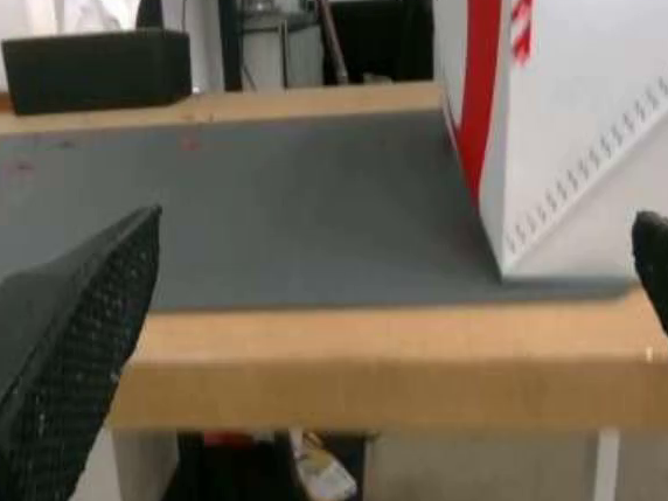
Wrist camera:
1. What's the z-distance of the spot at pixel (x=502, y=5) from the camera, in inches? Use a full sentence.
From where the picture was taken, the spot at pixel (x=502, y=5) is about 8.3 in away.
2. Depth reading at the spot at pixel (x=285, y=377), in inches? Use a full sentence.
The distance from the camera to the spot at pixel (x=285, y=377) is 7.9 in.
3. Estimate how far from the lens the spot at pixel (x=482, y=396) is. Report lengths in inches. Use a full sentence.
The depth of the spot at pixel (x=482, y=396) is 7.6 in.
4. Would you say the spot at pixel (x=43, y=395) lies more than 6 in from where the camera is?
no
